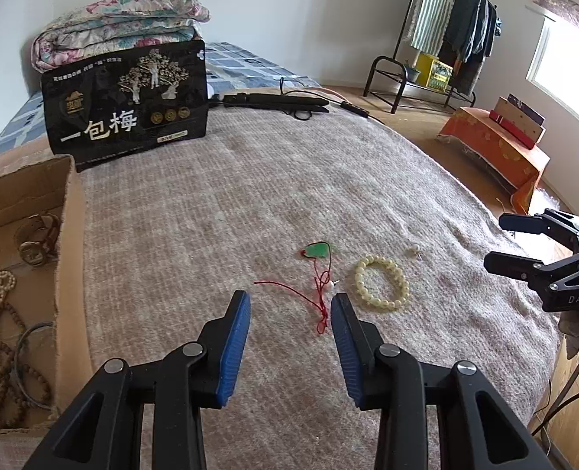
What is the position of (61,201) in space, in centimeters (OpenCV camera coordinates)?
(-26.4, -3.8, 22.4)

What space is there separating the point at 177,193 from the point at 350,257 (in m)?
0.196

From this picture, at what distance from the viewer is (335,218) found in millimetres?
290

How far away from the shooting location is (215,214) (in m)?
0.265

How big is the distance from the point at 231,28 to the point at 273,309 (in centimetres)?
168.7

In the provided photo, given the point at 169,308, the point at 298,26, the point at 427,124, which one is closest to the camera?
the point at 169,308

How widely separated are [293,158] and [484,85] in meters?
3.093

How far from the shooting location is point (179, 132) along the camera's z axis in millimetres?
340

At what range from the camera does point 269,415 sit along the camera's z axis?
14.9cm

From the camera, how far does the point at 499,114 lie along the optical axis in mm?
1280

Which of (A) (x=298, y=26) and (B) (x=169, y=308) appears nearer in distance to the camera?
(B) (x=169, y=308)

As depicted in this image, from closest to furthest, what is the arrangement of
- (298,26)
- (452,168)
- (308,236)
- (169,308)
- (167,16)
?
1. (169,308)
2. (308,236)
3. (167,16)
4. (452,168)
5. (298,26)

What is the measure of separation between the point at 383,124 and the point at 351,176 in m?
0.278

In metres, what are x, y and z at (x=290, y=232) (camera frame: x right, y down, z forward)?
(0.001, -0.003, 0.265)

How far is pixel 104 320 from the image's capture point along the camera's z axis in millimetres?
166

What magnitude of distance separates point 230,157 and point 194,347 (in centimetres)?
30.1

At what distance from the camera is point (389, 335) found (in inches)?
8.04

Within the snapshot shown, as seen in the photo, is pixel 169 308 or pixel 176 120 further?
pixel 176 120

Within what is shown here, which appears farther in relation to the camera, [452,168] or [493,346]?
[452,168]

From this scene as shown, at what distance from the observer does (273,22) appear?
1301 mm

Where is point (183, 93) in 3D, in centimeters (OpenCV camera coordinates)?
(-14.6, -19.5, 31.1)

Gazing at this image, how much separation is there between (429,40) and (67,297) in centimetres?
236.0

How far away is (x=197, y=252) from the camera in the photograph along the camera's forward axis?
229 millimetres
